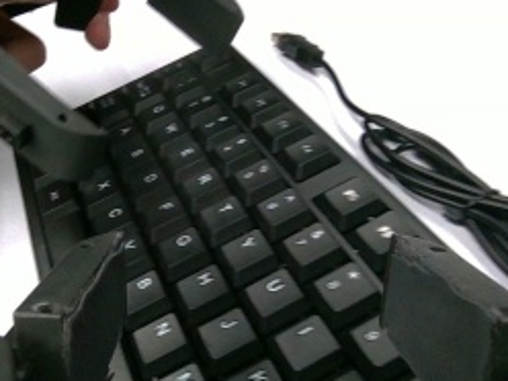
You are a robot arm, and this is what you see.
Do you know how wide the key is?
approximately 1.5 cm

Depth to the key, please.
approximately 14.9 cm

How far from the loose USB plug @ (x=300, y=46) is the key @ (x=238, y=261)?
approximately 14.7 cm

Work out how far the loose USB plug is from the camera's viewpoint.
approximately 23.9 cm

